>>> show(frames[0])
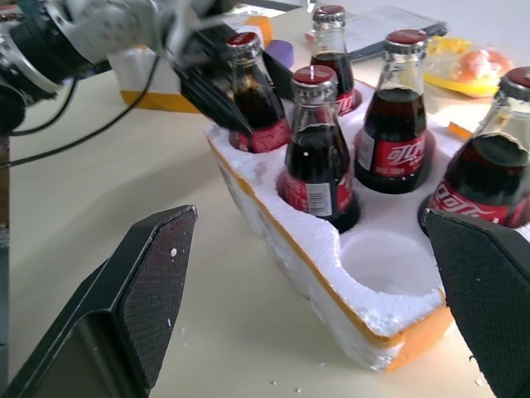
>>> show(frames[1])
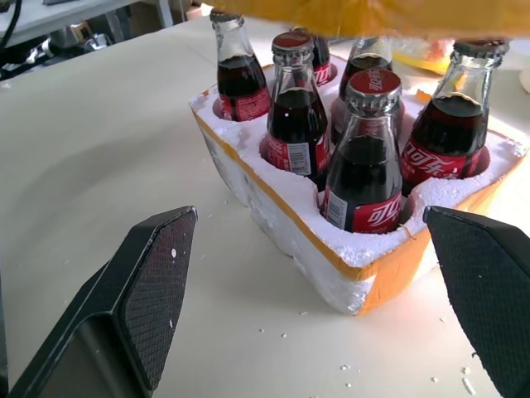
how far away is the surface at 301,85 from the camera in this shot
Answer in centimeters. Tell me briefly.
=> 22.6 cm.
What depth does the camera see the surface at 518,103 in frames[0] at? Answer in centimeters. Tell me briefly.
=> Estimated at 16.8 cm.
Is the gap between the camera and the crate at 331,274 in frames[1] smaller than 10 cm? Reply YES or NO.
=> NO
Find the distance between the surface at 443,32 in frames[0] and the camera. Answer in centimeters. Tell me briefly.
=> It's roughly 64.4 cm from the lens.
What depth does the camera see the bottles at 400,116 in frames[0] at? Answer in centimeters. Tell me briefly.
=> It's about 22.9 cm away.
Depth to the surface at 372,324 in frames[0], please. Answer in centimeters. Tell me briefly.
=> Approximately 16.9 cm.
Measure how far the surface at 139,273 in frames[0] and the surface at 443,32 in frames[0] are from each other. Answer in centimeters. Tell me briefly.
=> The distance is about 78.0 cm.
